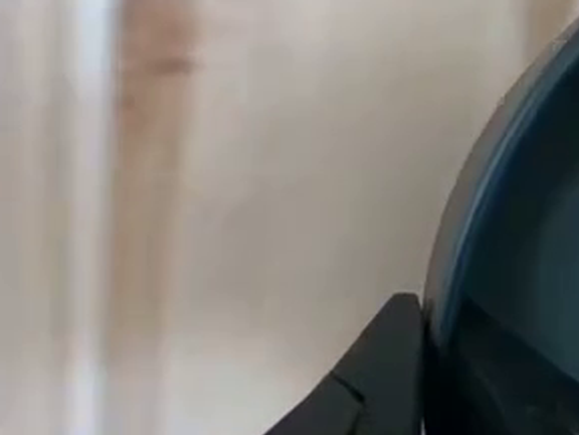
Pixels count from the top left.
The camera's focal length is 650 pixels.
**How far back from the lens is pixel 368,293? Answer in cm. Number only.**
16.2

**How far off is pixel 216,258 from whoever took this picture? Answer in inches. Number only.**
5.9

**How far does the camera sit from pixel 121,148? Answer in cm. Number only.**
14.2

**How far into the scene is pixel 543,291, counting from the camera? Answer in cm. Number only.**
12.3

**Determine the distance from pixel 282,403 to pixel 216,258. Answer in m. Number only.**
0.039

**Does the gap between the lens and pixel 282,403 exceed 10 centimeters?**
yes

